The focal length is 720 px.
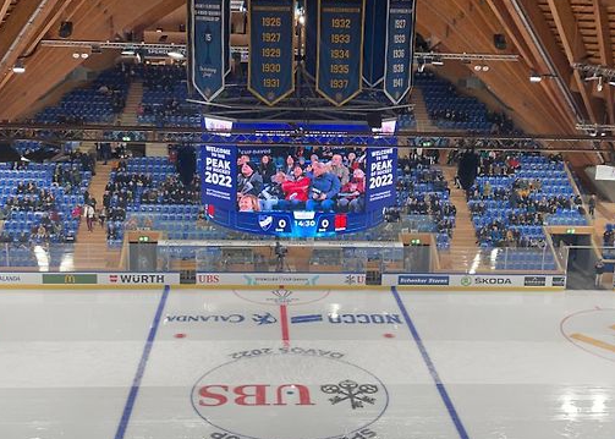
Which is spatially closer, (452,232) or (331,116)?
(331,116)

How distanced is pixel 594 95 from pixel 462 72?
1553cm

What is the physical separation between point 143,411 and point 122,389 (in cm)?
121

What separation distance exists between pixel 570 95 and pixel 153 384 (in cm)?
1281

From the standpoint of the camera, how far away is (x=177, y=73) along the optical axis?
36.0 m

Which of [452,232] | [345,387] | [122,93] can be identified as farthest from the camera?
[122,93]

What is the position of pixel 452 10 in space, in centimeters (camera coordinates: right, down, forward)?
(422, -606, 2081)

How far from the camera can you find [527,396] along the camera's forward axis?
14.8 metres

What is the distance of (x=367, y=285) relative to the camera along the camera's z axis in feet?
73.2

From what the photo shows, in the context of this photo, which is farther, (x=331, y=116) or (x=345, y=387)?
(x=331, y=116)

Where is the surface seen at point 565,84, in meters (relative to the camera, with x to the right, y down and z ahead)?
(6.66, -3.47, 18.51)

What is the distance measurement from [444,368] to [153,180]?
16104 millimetres

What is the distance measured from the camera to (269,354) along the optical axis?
16714 mm

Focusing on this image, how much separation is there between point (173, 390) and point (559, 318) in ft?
36.1

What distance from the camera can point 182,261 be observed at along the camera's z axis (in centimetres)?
2194

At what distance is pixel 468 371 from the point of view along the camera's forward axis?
52.8ft

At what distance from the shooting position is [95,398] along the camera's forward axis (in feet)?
47.2

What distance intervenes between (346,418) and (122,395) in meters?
4.53

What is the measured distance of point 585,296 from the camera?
21839 millimetres

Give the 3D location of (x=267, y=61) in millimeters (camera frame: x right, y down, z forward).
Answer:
(-884, -3460, 15801)

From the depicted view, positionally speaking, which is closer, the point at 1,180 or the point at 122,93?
the point at 1,180

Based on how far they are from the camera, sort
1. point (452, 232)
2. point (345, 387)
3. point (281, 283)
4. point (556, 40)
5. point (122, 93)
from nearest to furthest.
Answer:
point (345, 387), point (556, 40), point (281, 283), point (452, 232), point (122, 93)

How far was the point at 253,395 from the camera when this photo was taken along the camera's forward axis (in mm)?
14549
